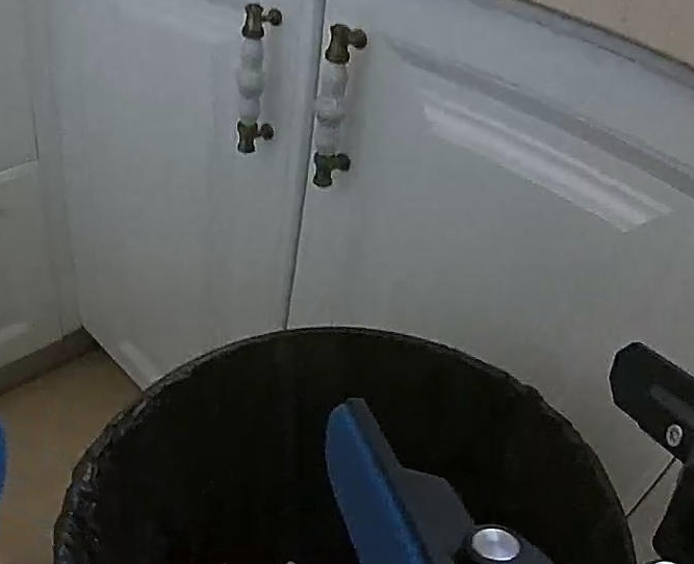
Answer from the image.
For this image, determine the depth of the corner cabinets seen at (188, 187). (in cm) Answer: 59.3 centimeters
From where this photo was taken, how far away is the spot at pixel (668, 152)? (in cm) Answer: 30.7 centimeters
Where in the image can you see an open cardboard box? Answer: open cardboard box not visible
Locate the trash bin and estimate the distance from the camera (cm). Answer: (116, 500), 26.9 centimeters
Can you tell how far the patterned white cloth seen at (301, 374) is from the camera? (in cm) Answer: not in frame
